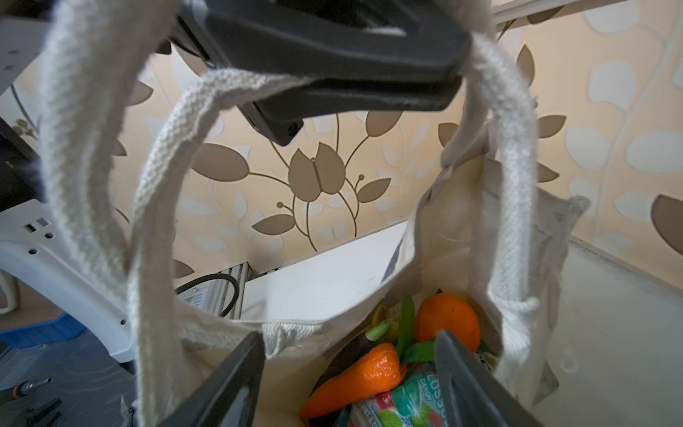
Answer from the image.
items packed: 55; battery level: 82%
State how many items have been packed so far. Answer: 55 items have been packed.
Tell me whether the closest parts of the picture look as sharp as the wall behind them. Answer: No, the closest parts look softer and blurrier than the wall.
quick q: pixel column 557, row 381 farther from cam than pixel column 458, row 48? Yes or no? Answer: yes
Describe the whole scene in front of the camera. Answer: A pale bag with thick white rope handles stands open, with a carrot, something round and orange, and other colorful items inside. Black gripper parts reach into view from the top and bottom. Behind the bag are a white surface and a beige wall with a brown and white leaf pattern.
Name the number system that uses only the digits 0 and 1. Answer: Binary
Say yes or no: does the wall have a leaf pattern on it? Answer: Yes, the wall is decorated with brown and white leaves.
